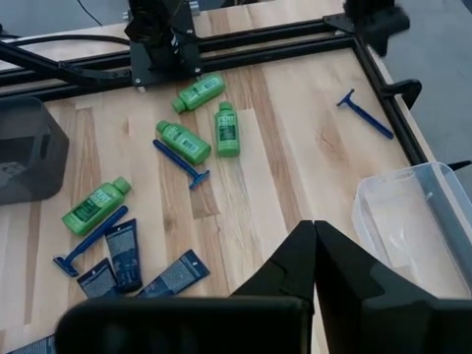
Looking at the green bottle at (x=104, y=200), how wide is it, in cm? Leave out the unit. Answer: 3.9
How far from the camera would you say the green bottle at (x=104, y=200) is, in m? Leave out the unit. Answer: 0.465
